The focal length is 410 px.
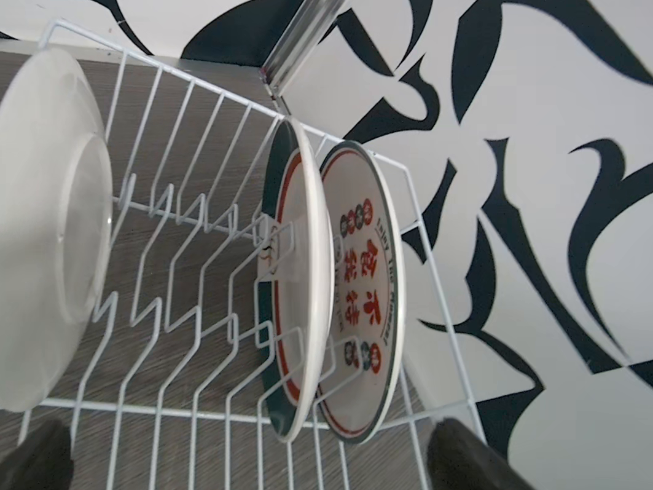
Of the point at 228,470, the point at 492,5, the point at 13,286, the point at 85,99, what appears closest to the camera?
the point at 13,286

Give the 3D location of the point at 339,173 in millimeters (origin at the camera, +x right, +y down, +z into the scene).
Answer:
(7, -55, 337)

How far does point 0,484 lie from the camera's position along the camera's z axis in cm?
6.1

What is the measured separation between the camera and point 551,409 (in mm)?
451

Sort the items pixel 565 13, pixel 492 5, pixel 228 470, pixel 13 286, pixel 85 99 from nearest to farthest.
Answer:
pixel 13 286
pixel 85 99
pixel 228 470
pixel 565 13
pixel 492 5

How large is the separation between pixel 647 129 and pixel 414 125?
0.20 meters

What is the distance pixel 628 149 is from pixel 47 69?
42.1 cm

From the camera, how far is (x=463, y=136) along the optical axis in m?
0.46

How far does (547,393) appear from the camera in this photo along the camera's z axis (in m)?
0.45

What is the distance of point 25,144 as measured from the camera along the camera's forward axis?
0.15 m

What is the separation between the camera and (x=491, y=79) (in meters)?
0.43

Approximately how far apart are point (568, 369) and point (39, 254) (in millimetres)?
446

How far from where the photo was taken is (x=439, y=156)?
1.559 ft

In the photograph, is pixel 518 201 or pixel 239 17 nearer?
pixel 518 201

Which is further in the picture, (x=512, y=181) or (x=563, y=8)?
(x=512, y=181)

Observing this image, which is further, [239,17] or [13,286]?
[239,17]

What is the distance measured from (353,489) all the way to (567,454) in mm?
219

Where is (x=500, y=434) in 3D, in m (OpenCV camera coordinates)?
(0.175, 0.181, 0.490)

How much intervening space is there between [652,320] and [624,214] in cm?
8.1

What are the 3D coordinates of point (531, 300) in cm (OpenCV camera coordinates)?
(19.1, 4.7, 44.4)

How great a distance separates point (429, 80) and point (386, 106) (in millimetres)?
59

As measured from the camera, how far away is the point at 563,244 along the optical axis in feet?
1.36

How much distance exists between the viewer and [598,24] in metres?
0.37
